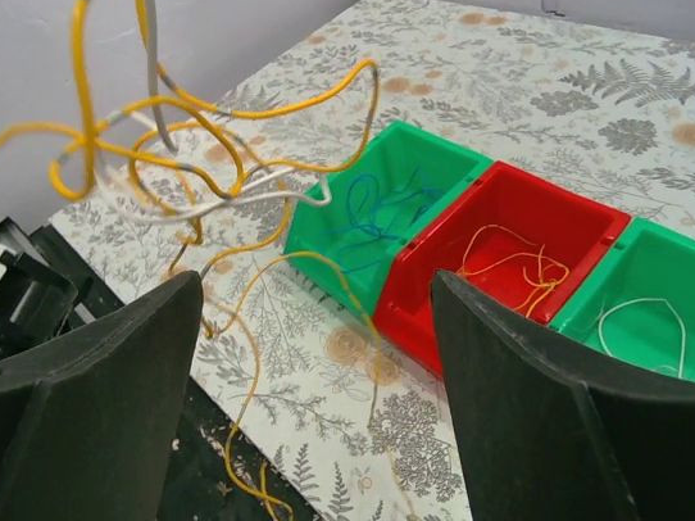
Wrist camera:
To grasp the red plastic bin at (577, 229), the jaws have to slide right.
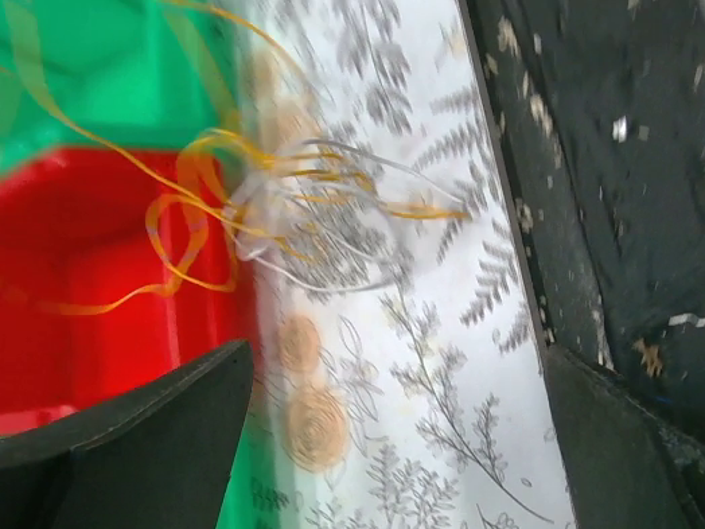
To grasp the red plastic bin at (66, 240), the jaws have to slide left.
